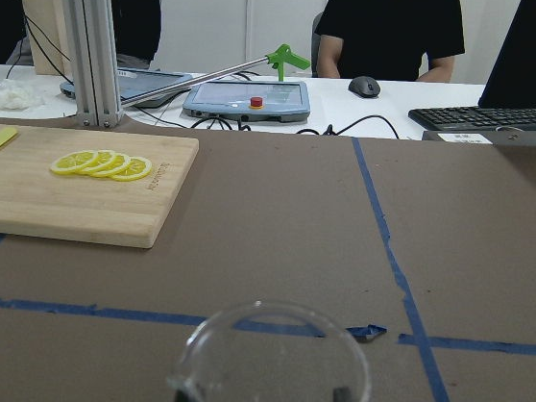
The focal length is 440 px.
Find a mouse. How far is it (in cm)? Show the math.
Location: (364, 87)
Endpoints: (349, 87), (379, 87)
Span in the image = 379 - 349 = 30 px
Actual span ≈ 8.1 cm
Distance from the camera = focal length * actual span / span in the image = 440 * 8.1 / 30 = 118.8 cm
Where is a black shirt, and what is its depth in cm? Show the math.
Location: (387, 27)
Endpoints: (321, 20), (461, 26)
Span in the image = sqrt((461 - 321)^2 + (26 - 20)^2) = 140 px
Actual span ≈ 49.5 cm
Distance from the camera = focal length * actual span / span in the image = 440 * 49.5 / 140 = 155.6 cm
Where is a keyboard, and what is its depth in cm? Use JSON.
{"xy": [447, 118], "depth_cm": 100.7}
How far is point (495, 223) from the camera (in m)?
0.491
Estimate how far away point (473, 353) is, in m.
0.336
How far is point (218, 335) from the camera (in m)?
0.340
